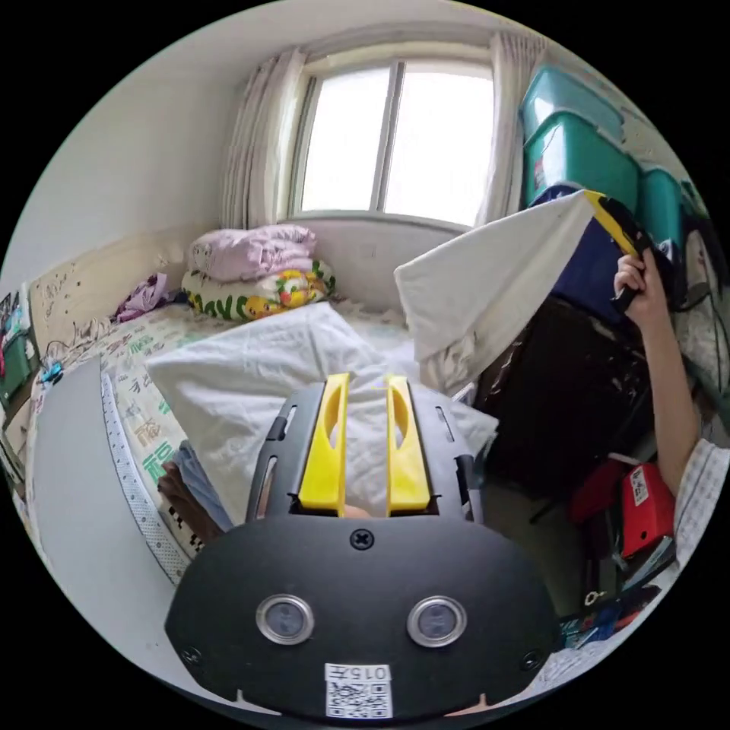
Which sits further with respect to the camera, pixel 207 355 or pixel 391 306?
pixel 391 306

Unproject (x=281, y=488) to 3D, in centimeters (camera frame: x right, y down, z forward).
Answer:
(-2.9, 3.9, 6.2)

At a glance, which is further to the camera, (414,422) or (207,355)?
(207,355)

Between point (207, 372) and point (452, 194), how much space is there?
171.3cm

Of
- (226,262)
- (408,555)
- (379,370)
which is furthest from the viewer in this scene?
(226,262)

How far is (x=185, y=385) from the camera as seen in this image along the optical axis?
0.236m

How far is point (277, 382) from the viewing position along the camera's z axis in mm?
277

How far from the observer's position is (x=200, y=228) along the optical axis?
4.686ft

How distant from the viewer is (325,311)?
0.430 meters

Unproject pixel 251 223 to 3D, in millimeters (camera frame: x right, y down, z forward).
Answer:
(-1012, -1284, 1412)

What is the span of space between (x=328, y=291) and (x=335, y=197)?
0.852m

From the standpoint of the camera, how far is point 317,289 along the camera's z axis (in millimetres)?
1359

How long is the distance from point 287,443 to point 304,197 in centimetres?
217.2

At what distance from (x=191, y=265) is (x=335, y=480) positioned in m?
1.915

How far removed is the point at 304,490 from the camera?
2.48 inches

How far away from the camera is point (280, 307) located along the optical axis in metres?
1.071

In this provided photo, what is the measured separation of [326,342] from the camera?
0.351 meters

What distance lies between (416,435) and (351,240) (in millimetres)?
1635

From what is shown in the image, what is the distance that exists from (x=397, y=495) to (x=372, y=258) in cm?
158.8

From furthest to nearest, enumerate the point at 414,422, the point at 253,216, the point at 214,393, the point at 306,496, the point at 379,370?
1. the point at 253,216
2. the point at 379,370
3. the point at 214,393
4. the point at 414,422
5. the point at 306,496

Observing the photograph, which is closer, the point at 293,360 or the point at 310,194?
the point at 293,360

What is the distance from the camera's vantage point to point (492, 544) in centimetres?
4.0

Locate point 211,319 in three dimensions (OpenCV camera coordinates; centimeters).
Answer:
(-89.9, -29.9, 100.3)
